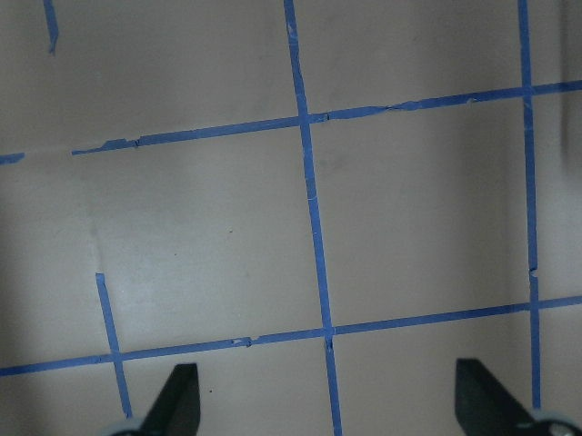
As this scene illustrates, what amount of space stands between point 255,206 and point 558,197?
1.101ft

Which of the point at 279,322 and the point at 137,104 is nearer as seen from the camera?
the point at 137,104

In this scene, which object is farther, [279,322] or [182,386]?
[279,322]

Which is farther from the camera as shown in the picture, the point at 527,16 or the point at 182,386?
the point at 527,16

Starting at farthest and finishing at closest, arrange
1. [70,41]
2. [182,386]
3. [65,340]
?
[65,340] > [70,41] > [182,386]

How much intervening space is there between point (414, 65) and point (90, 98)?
1.119 feet

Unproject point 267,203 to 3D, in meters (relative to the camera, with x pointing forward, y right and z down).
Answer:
(0.461, -0.031, -0.012)

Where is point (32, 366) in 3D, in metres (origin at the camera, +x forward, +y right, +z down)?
(0.487, -0.307, 0.177)

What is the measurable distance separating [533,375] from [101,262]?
51.9 cm

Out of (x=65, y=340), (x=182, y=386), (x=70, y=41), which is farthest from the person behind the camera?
(x=65, y=340)

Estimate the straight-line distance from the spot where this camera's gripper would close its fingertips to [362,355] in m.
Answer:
0.35

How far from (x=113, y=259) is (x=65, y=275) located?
0.06 meters

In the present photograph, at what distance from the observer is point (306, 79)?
0.44m

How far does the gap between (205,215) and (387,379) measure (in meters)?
0.29

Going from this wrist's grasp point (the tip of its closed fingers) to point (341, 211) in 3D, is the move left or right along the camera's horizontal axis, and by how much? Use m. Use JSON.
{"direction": "right", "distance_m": 0.039}

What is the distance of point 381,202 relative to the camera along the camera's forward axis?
0.46 m

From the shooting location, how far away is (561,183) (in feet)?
1.51

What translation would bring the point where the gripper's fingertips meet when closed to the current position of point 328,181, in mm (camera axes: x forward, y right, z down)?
(298, 25, -97)

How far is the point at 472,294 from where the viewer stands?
480 millimetres

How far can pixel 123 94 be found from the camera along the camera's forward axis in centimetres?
44.0

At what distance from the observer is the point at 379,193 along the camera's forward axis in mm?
460

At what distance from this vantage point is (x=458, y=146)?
1.487 feet

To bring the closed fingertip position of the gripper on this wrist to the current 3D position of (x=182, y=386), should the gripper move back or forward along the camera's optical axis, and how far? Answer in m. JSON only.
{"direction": "back", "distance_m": 0.033}

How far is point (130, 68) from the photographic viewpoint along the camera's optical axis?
0.44 metres

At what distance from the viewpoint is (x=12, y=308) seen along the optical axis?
1.559 feet

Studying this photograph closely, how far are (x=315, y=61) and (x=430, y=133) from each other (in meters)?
0.14

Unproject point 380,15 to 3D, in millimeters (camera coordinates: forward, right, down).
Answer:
(431, 87, -205)
